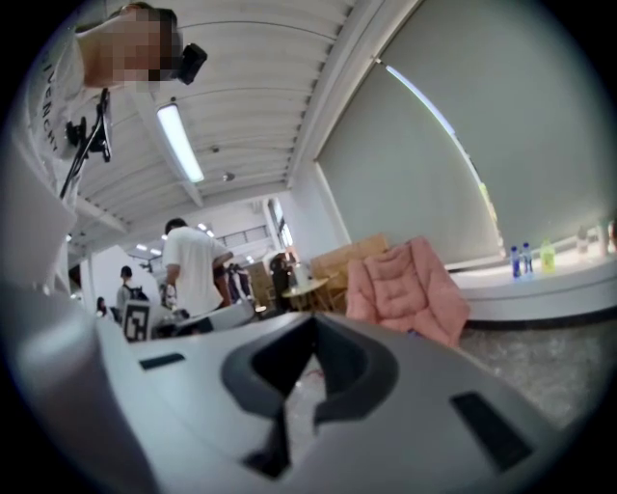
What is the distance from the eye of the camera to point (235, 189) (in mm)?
2839

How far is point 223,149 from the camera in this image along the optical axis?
67.77 inches

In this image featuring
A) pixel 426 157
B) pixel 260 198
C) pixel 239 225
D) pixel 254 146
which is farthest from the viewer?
pixel 239 225

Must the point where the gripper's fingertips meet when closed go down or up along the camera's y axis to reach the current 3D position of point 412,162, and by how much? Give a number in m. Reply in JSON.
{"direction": "up", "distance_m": 0.769}

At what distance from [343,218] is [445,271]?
1.671m

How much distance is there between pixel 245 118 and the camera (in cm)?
139.8

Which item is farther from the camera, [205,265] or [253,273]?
[253,273]

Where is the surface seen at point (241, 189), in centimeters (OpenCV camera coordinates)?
(-154.1, -120.6, 288.5)

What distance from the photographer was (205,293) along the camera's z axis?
0.955 meters

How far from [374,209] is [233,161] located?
2316 millimetres

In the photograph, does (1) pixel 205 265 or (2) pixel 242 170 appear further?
(2) pixel 242 170

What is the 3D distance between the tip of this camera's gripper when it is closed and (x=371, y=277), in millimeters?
1062

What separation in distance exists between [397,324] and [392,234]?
39.75 inches

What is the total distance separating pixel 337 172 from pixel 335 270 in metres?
1.496

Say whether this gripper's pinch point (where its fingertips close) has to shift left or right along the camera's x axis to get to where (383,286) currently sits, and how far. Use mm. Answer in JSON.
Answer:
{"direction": "right", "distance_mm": 526}

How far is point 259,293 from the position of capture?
3172 mm

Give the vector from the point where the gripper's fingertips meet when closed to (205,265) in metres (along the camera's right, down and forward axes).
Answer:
(-0.846, 0.119, 0.902)

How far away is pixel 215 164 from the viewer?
6.357 ft

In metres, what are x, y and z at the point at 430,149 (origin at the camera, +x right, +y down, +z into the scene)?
(0.940, -0.757, 0.828)

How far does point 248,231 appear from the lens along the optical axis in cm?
409.7

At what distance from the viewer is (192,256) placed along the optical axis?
91.9cm

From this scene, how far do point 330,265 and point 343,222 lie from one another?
75.4cm

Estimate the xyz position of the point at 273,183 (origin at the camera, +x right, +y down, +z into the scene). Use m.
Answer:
(-0.886, -1.401, 3.136)

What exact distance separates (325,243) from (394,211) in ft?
4.394

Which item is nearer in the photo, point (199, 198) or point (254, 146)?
point (254, 146)

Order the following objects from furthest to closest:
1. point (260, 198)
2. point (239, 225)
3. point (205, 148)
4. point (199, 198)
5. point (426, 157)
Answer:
1. point (239, 225)
2. point (260, 198)
3. point (199, 198)
4. point (205, 148)
5. point (426, 157)

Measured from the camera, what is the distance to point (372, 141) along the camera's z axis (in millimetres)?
1279
